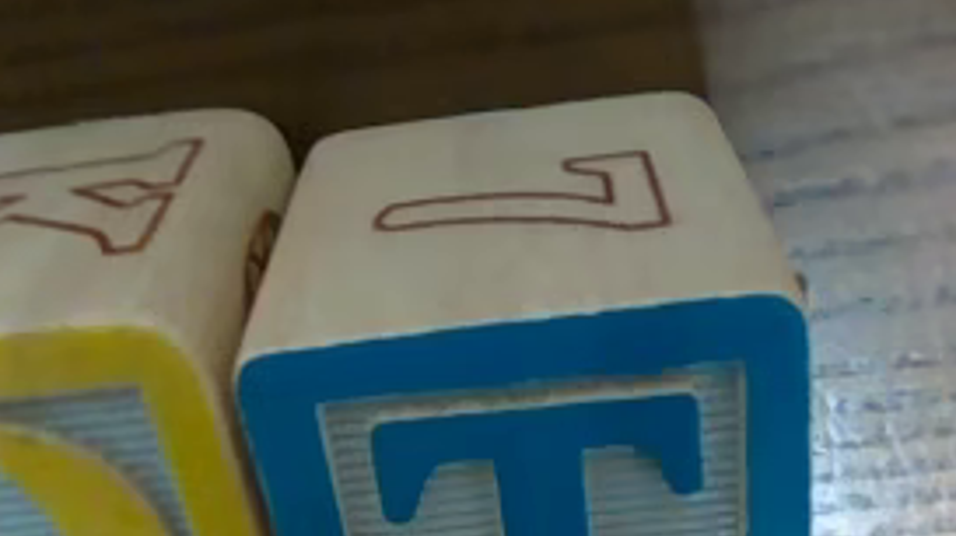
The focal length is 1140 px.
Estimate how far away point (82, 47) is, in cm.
8.0
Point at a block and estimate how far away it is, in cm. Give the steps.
Position in the image: (523, 355)
Opposite edges: (253, 454), (806, 383)
Apparent size = √((806 − 253)² + (454 − 383)²) = 558 px
Real size ≈ 3.0 cm
Distance = focal length × real size / apparent size = 1140 × 3.0 / 558 = 6.1 cm
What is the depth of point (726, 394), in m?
0.060
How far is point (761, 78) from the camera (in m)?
0.083
